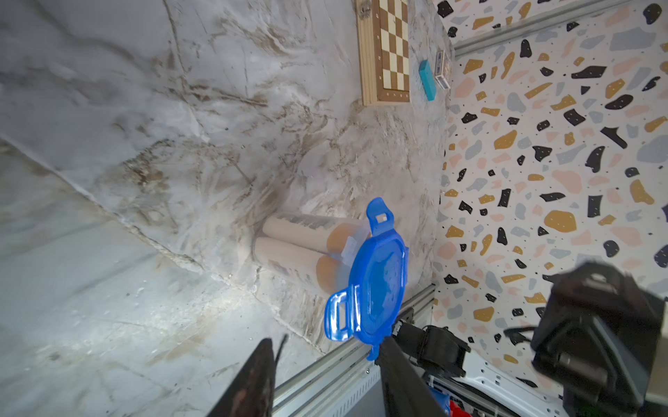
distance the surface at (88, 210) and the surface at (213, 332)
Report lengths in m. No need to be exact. 0.15 metres
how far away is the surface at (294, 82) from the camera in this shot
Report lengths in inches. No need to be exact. 11 inches
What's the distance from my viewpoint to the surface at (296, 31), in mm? 278 millimetres
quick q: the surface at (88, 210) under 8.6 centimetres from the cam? no
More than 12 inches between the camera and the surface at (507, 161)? yes
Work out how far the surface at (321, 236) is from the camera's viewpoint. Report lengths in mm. 206 millimetres
